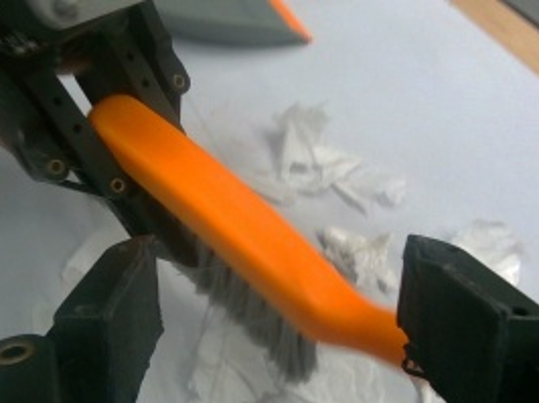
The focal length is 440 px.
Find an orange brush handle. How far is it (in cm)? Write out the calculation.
Position in the image: (197, 189)
Endpoints: (225, 260), (270, 208)
Size in the image = √((270 − 225)² + (260 − 208)²) = 69 px
True size ≈ 2.2 cm
Distance = focal length × true size / size in the image = 440 × 2.2 / 69 = 14.0 cm
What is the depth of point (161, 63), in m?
0.172
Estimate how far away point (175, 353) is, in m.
0.219
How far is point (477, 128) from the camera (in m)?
0.332
